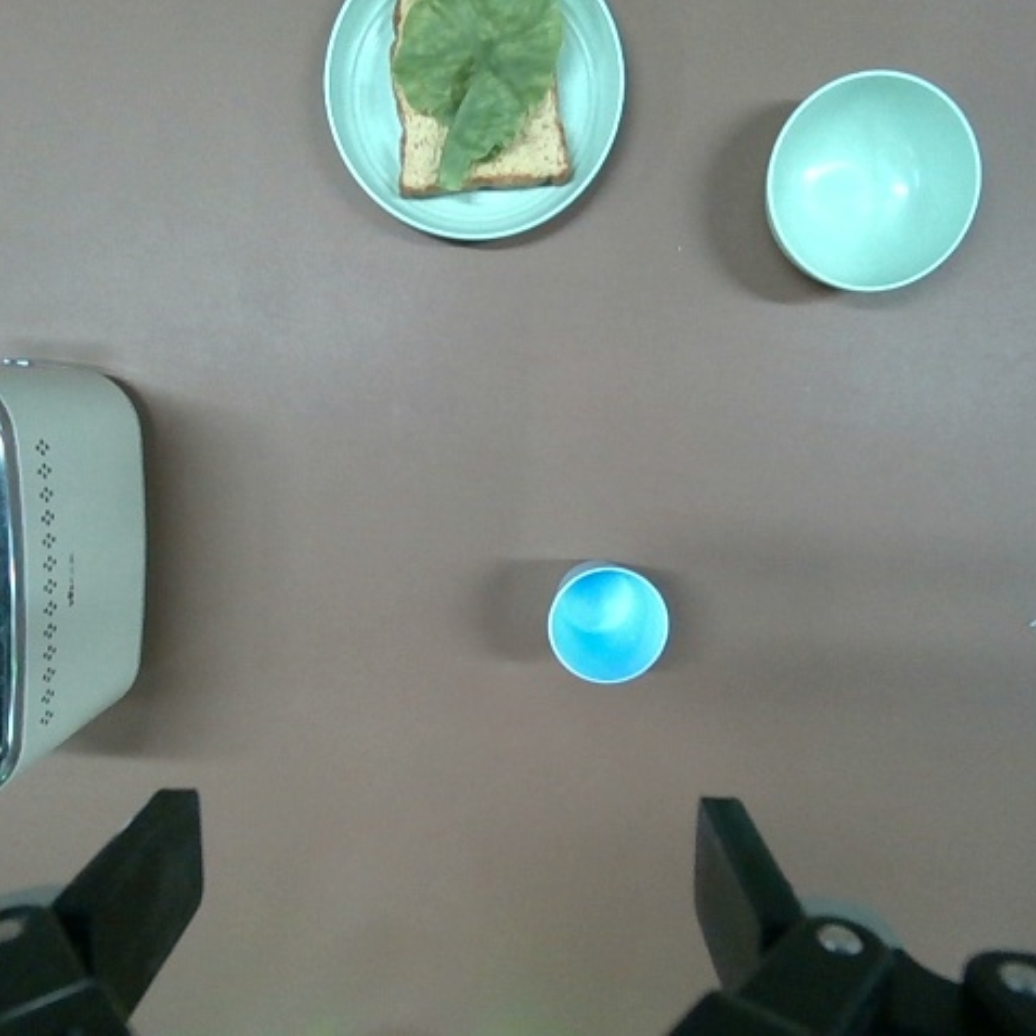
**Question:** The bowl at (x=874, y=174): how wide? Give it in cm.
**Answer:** approximately 13.3 centimeters

